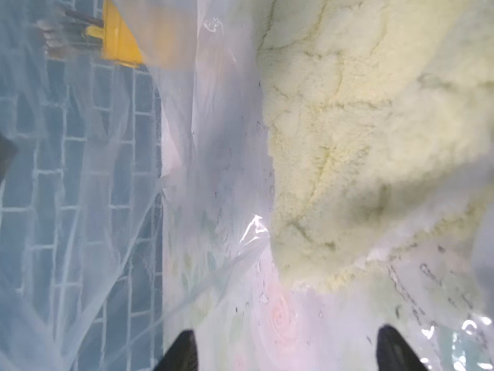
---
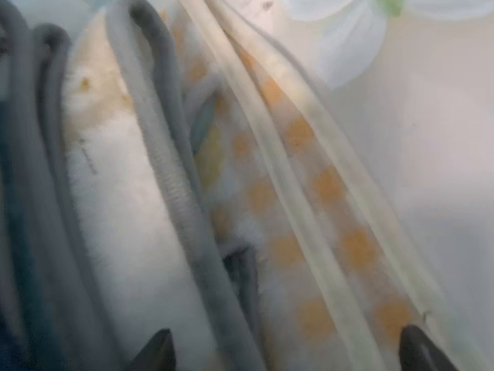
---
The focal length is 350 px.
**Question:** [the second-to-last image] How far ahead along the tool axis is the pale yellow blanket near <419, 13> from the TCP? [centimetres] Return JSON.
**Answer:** {"estimate_cm": 8.9}

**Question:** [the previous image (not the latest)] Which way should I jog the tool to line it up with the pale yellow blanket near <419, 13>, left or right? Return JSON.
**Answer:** {"estimate": "right"}

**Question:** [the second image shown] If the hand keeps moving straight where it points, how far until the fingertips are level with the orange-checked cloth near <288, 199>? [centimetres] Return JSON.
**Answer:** {"estimate_cm": 6.6}

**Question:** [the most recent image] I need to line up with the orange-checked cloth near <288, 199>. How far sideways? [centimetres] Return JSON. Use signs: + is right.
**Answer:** {"right_cm": 0.4}

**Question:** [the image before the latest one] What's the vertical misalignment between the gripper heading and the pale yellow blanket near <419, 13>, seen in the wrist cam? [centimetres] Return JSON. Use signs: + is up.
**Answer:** {"up_cm": 6.9}

